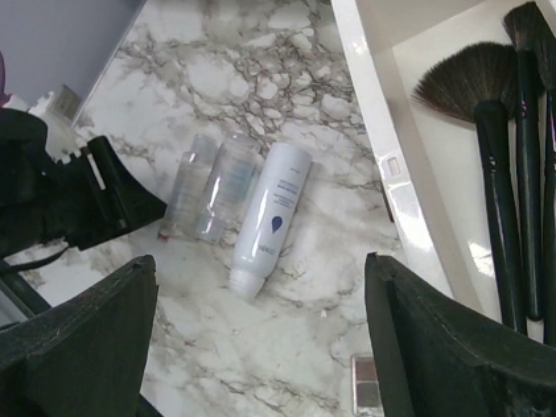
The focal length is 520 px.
How far back from the lens is pixel x=414, y=52 (meters)? Approx. 0.330 m.
Which is closest to the camera between pixel x=198, y=199 and pixel x=28, y=349? Pixel x=28, y=349.
Find the distance between pixel x=347, y=3 and the camera. Report lengths in meters. Approx. 0.286 m.
I need to know which is nearer the camera, pixel x=38, y=157 or pixel x=280, y=345. Pixel x=38, y=157.
What's the distance between pixel x=28, y=349 and pixel x=280, y=345 (meters)? Approx. 0.428 m.
